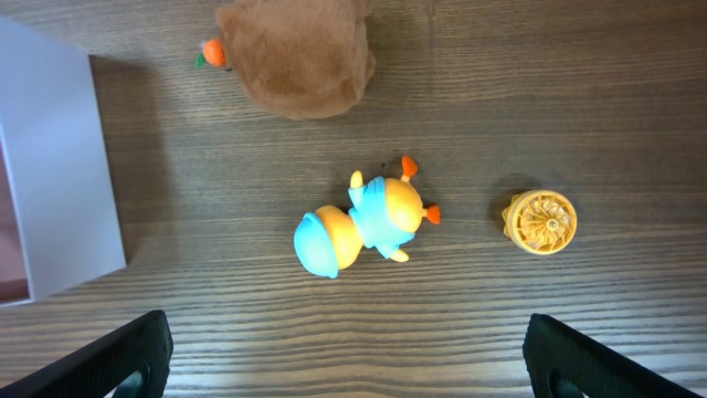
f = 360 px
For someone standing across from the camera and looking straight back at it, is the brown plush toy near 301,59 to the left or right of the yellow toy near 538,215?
Right.

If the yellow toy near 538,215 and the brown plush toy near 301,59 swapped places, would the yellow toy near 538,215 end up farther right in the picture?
No.

